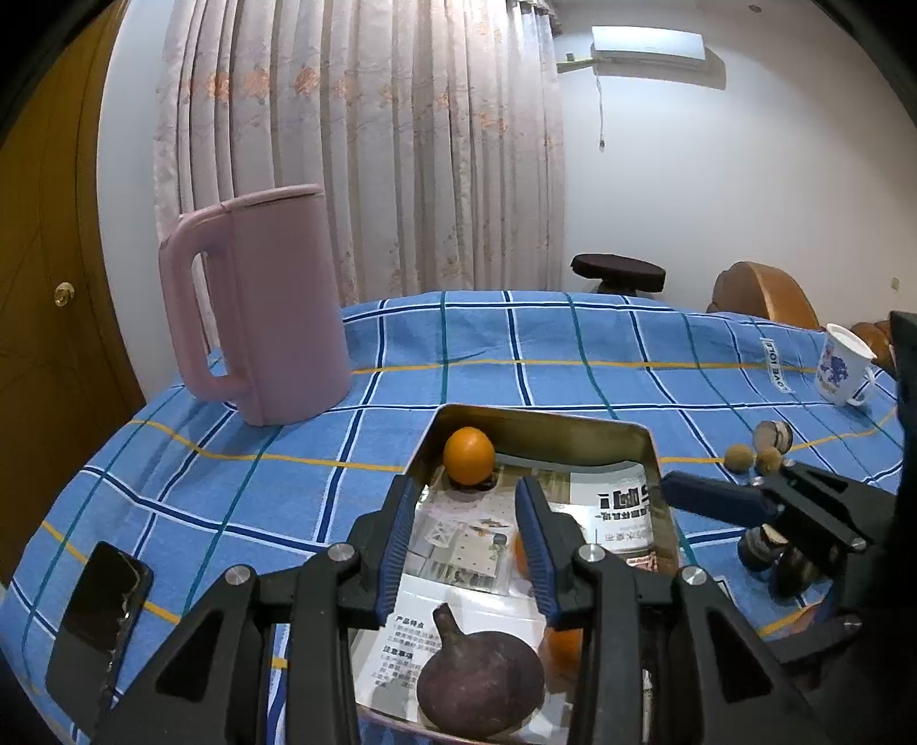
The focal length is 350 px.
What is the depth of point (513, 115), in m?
1.511
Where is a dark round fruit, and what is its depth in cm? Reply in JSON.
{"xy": [482, 683], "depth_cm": 9.0}
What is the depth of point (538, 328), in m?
0.396
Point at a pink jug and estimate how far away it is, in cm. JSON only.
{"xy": [265, 244], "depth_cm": 23.5}
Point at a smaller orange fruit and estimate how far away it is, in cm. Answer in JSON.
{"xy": [469, 451], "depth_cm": 22.6}
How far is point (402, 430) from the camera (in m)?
0.295
